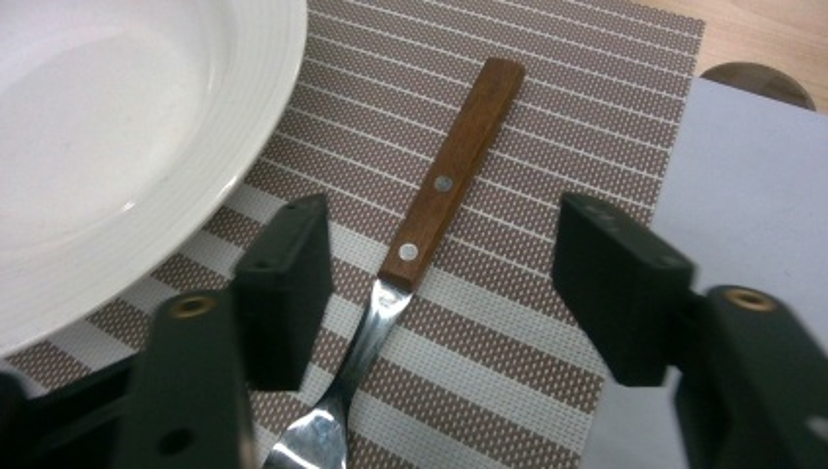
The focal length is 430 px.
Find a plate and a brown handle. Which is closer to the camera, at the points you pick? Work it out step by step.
Plate: pixel (147, 83), depth ≈ 17.8 cm
Brown handle: pixel (473, 131), depth ≈ 15.3 cm
Depths: 15.3 < 17.8
Answer: brown handle
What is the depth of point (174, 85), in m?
0.175
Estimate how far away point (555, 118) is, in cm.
16.5
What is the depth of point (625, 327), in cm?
7.6
